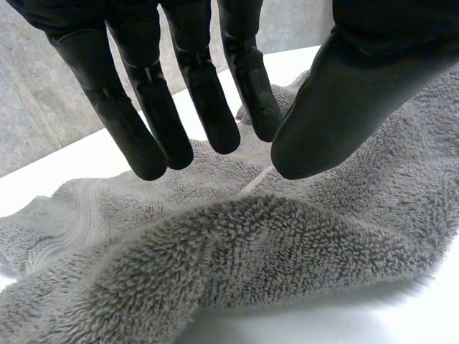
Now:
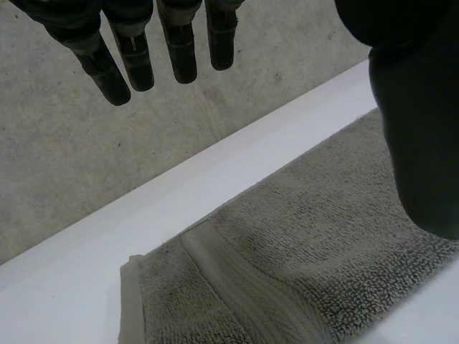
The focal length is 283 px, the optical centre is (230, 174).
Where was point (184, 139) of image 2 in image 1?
[9, 148]
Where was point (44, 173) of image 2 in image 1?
out of view
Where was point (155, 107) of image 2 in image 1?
out of view
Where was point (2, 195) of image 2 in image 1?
out of view
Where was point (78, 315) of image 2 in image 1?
out of view
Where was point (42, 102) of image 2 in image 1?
out of view
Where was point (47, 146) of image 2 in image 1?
out of view
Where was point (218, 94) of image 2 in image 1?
[54, 96]
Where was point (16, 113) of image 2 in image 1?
out of view
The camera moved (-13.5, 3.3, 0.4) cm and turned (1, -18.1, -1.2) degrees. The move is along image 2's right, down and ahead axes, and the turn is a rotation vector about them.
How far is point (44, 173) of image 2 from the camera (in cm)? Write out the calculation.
In image 1: out of view, so can't triangulate
Estimated depth ≈ 54.6 cm
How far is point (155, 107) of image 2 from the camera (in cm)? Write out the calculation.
In image 1: out of view, so can't triangulate
Estimated depth ≈ 61.1 cm
